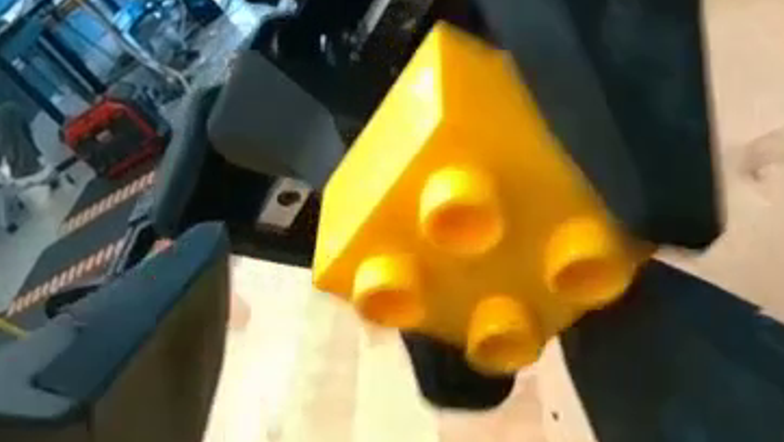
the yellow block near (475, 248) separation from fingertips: 3.7cm
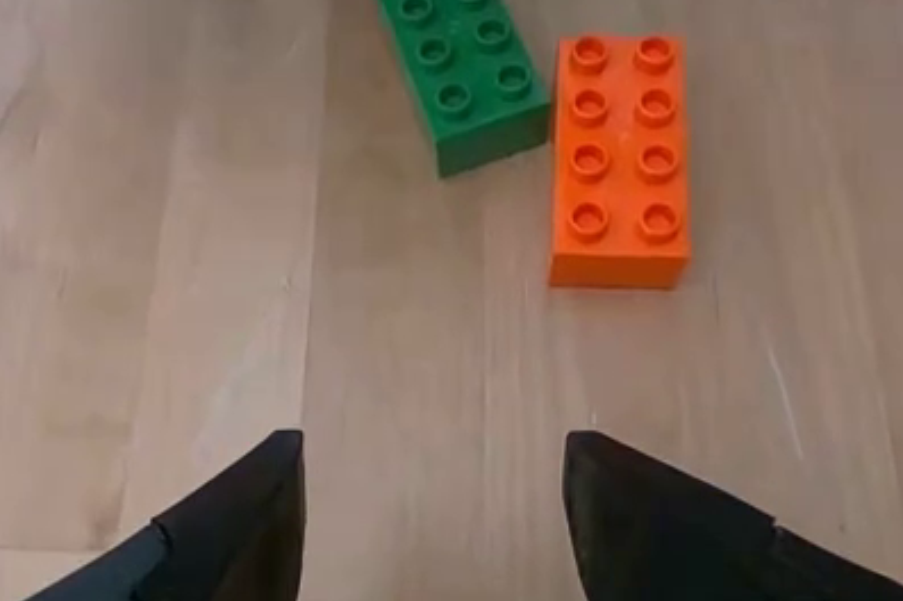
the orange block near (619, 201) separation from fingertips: 10.1cm
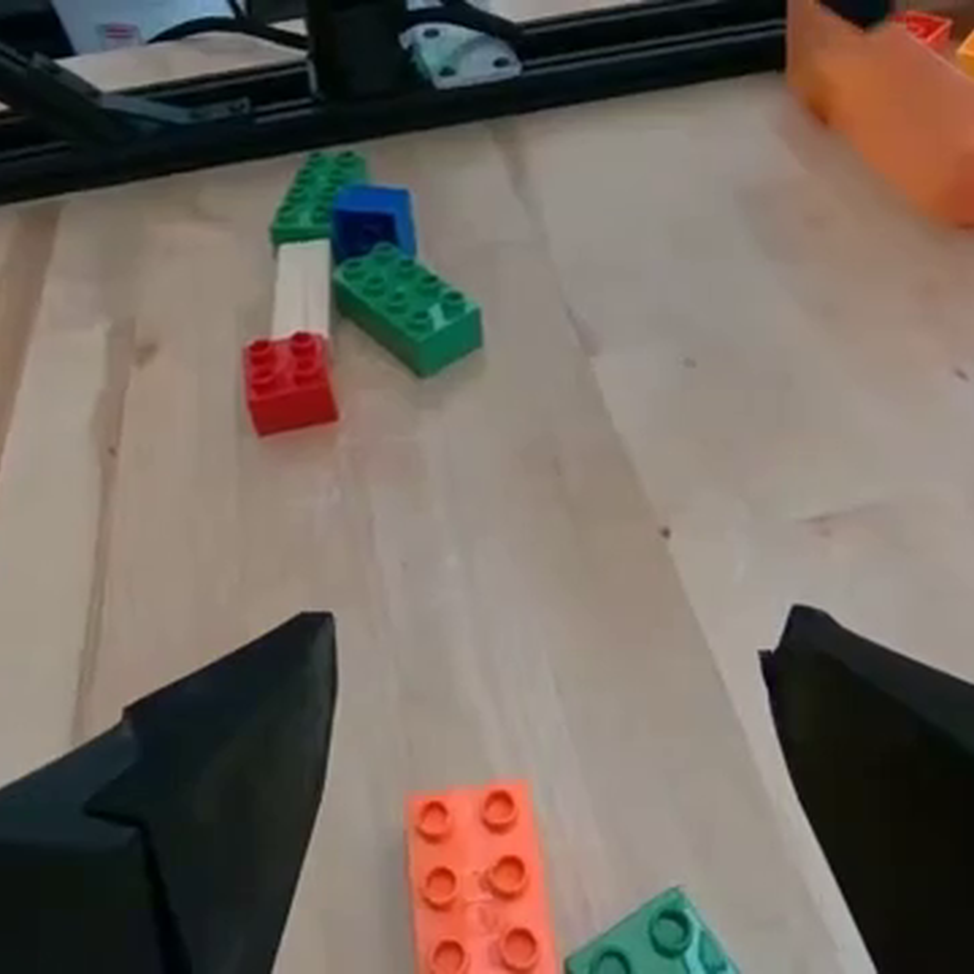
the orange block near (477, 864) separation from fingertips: 12.1cm
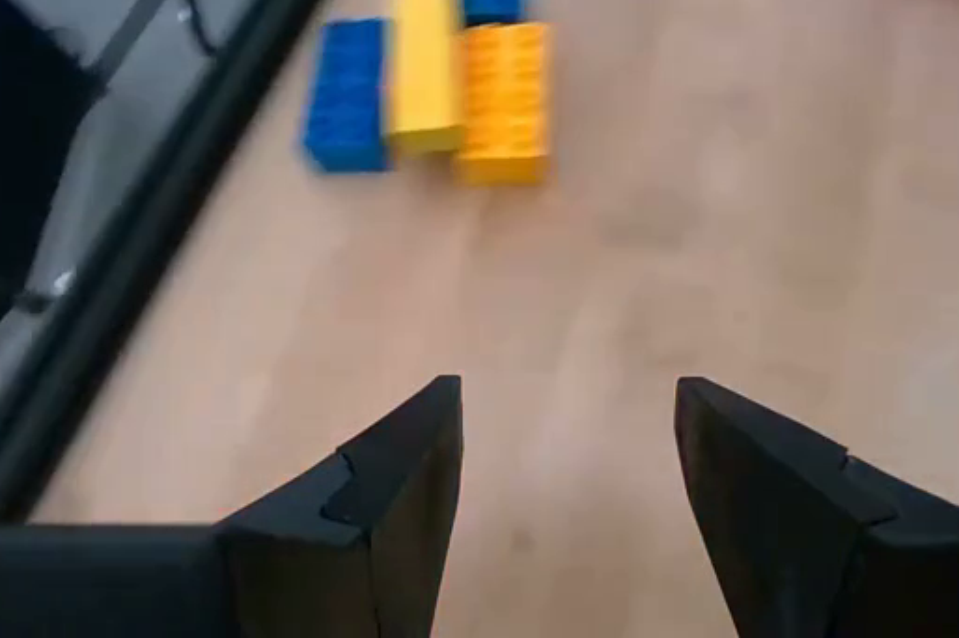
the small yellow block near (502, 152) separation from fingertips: 14.1cm
